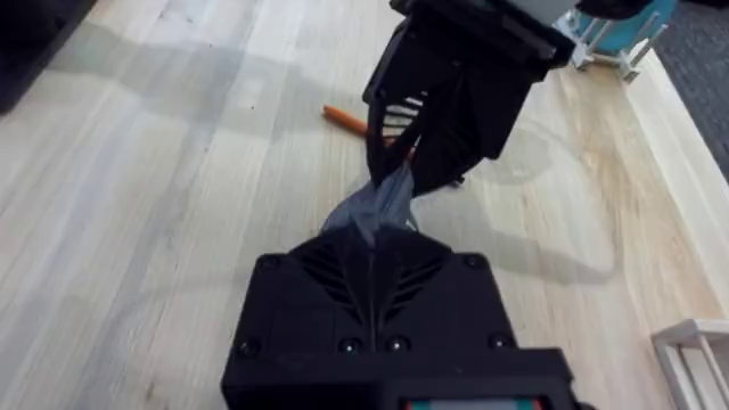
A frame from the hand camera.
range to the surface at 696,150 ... 0.486 meters
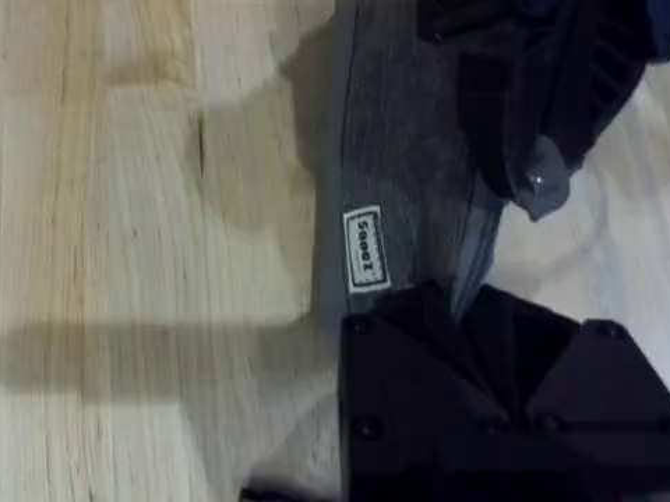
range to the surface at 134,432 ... 0.223 meters
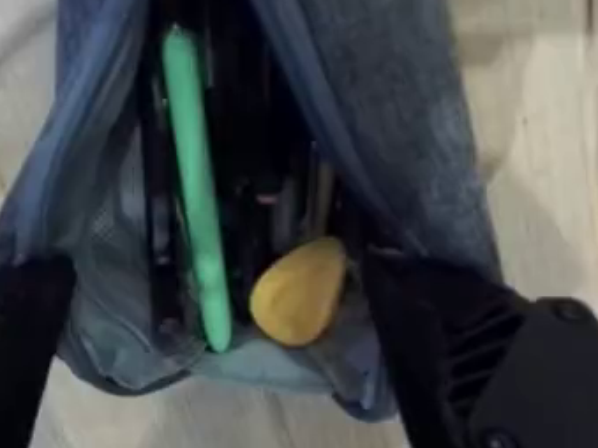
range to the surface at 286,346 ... 0.235 meters
